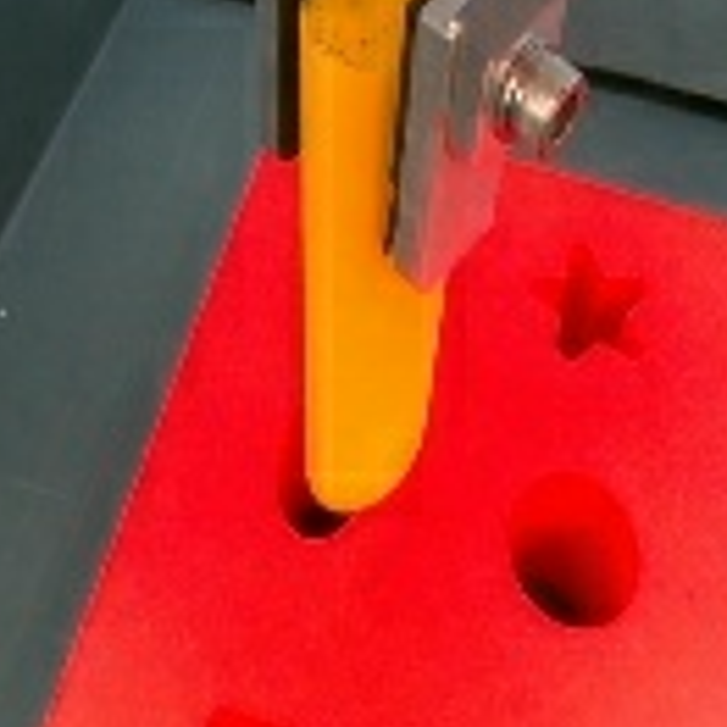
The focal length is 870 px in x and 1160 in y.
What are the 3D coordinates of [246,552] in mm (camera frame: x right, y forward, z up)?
(-31, 229, -37)

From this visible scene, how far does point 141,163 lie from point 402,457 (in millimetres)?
209

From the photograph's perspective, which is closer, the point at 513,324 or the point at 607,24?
the point at 513,324

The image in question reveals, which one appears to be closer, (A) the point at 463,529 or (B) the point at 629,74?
(A) the point at 463,529

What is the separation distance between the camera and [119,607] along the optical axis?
0.219 metres

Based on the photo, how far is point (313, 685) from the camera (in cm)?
21.4

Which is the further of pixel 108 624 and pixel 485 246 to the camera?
pixel 485 246

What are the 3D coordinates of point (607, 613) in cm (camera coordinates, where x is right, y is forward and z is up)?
(6.9, 25.0, -5.3)

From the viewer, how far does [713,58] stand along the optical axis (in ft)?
1.266

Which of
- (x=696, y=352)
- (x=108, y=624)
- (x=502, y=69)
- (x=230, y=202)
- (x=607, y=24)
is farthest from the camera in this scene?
(x=607, y=24)

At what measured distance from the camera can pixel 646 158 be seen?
378mm

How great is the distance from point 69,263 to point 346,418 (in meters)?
0.196

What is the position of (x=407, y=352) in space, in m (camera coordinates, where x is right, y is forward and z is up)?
(0.008, 0.168, 0.002)

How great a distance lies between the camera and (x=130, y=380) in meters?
0.312

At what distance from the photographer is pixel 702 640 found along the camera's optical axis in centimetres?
22.5

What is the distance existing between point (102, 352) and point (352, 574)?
0.446ft

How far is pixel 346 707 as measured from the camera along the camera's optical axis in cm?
21.1

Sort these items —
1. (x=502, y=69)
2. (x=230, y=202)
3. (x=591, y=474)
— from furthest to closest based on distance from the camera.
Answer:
(x=230, y=202) → (x=591, y=474) → (x=502, y=69)

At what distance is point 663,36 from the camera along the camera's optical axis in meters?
0.387

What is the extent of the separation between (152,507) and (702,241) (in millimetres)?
186

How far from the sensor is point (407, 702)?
0.213 m

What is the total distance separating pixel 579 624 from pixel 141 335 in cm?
17.1

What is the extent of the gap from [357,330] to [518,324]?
12.0cm
